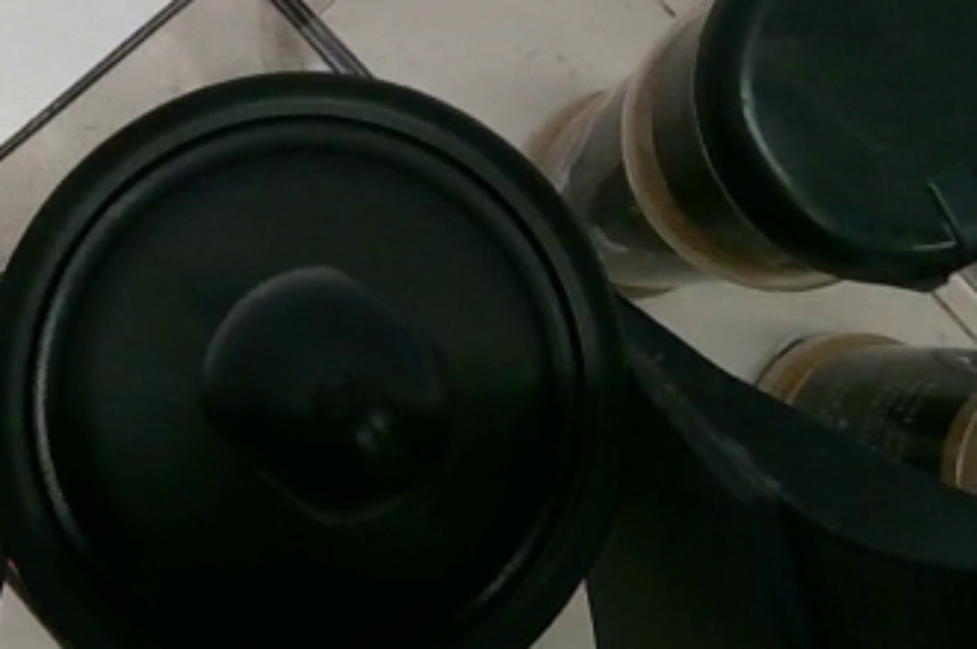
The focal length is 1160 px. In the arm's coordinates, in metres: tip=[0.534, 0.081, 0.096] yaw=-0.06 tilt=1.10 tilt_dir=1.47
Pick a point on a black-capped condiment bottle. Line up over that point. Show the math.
Black-capped condiment bottle: pixel (299, 408)
Going straight down, the gripper lands at: (302, 306)
Offset right in the image ≈ -0.003 m
Offset up in the image ≈ -0.013 m
Image right, in the arm's axes = (cos(yaw), sin(yaw)) = (cos(-0.06), sin(-0.06)) = (0.998, -0.060)
Image up, in the arm's axes = (-sin(yaw), cos(yaw)) = (0.060, 0.998)
Move = offset right · image right + offset up · image up = -0.003 · (0.998, -0.060) + (-0.013) · (0.060, 0.998) = (-0.004, -0.013) m
New position = tip + move = (0.534, 0.081) + (-0.004, -0.013) = (0.530, 0.068) m
Length of the move = √((-0.004)² + (-0.013)²) = 0.014 m
Lined up already (within 0.02 m)? 0.014 < 0.02, so yes
